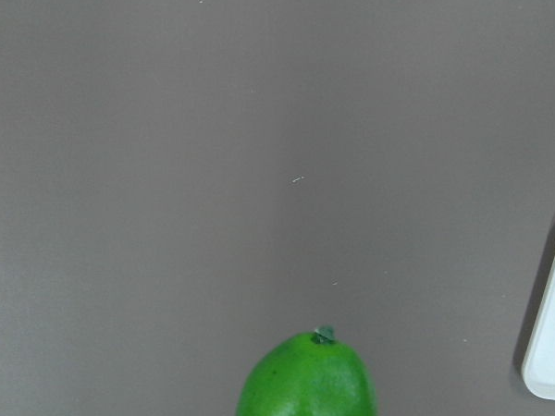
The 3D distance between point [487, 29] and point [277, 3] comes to 199 mm.
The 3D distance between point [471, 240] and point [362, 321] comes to 142 mm.
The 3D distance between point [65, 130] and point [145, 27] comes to 128 mm.
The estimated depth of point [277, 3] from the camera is 402 mm.
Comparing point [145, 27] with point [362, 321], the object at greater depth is point [362, 321].
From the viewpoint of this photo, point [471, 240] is 451 mm away.
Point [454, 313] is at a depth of 466 mm.
